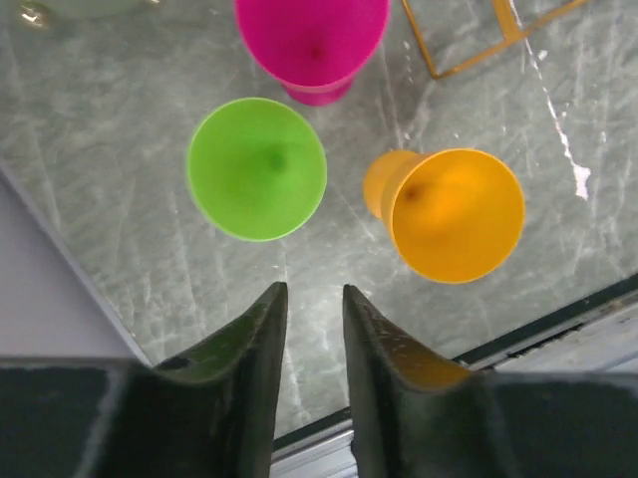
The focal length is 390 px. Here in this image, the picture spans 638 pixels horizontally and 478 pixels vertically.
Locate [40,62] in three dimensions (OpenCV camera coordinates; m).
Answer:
(-0.264, -0.171, 0.367)

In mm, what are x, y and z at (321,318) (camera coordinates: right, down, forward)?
(4, 85, 433)

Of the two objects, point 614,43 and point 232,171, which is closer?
point 232,171

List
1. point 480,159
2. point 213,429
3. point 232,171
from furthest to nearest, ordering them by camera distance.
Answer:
point 232,171, point 480,159, point 213,429

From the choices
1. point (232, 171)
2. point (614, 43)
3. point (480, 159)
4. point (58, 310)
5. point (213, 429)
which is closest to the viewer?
point (213, 429)

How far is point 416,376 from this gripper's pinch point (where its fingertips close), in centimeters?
8.3

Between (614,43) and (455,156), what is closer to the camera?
(455,156)

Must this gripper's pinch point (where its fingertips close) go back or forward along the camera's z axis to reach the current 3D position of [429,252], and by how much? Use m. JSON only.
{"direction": "forward", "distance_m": 0.131}

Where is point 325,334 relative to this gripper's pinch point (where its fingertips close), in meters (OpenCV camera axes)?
(0.007, 0.085, 0.289)

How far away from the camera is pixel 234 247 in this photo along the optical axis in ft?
1.354

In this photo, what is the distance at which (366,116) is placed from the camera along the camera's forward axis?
0.379 meters

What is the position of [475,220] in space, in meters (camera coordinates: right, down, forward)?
(0.115, -0.015, 0.285)

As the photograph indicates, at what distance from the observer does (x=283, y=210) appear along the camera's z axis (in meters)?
0.275

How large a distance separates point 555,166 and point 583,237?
0.276 ft

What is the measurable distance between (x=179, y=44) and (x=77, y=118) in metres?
0.126

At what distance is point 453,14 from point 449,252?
0.762ft

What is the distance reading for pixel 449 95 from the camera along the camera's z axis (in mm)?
373

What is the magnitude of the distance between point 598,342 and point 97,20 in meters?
0.619

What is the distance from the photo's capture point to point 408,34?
1.181 ft

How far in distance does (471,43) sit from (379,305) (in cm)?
27.5

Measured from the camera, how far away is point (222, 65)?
0.367m

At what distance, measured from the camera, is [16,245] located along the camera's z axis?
1.296 feet

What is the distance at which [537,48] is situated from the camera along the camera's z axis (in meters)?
0.362

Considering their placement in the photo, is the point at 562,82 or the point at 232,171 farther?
the point at 562,82

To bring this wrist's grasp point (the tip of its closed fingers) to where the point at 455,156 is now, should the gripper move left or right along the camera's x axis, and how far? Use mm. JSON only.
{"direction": "right", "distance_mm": 87}

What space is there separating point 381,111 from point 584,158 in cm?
21.1

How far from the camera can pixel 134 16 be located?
0.357 metres
